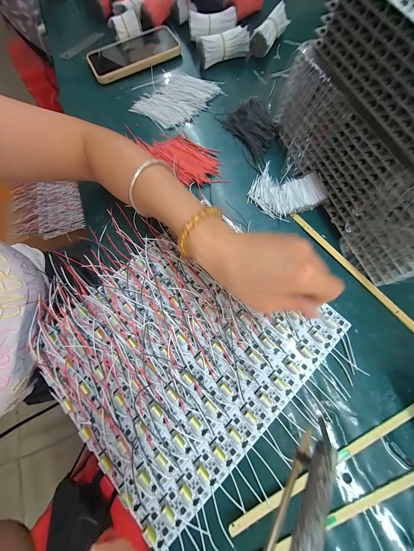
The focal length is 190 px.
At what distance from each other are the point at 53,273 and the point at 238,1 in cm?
59.5

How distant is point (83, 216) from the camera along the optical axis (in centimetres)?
25.3

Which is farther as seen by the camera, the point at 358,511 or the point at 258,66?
the point at 258,66

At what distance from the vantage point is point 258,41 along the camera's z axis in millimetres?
332

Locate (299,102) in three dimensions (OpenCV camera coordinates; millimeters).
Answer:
(126, -237, 258)

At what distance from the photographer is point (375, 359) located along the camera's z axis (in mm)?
213

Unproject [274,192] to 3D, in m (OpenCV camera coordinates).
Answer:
(0.094, -0.117, 0.266)

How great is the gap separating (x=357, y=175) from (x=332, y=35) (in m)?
0.164

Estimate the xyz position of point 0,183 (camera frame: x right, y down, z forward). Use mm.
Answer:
(-233, -104, 208)

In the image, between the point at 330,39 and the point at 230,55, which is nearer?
the point at 330,39

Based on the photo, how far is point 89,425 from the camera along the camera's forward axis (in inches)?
7.81

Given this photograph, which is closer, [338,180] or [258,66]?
[338,180]

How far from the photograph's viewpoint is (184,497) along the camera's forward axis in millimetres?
179

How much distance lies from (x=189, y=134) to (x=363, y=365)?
403 mm

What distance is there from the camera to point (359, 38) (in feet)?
0.643

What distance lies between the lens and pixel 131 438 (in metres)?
0.195

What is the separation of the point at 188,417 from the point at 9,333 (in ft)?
0.684

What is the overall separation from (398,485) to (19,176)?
51.0cm

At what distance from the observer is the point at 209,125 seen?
0.316 m

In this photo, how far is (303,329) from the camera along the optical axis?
221 mm

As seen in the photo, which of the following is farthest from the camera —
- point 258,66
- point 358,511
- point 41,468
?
point 41,468

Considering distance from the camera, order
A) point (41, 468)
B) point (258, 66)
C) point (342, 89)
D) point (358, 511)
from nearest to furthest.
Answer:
point (358, 511) → point (342, 89) → point (258, 66) → point (41, 468)
